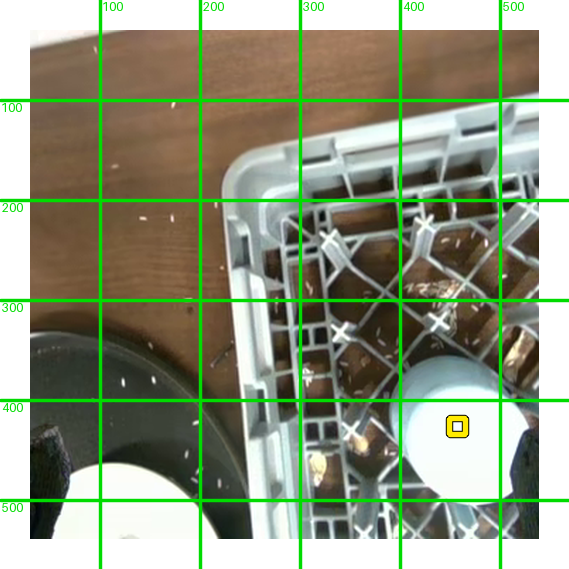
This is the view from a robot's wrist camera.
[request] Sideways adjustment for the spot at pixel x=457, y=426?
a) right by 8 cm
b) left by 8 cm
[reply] a) right by 8 cm
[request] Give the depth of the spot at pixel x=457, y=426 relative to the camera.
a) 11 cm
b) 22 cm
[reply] b) 22 cm
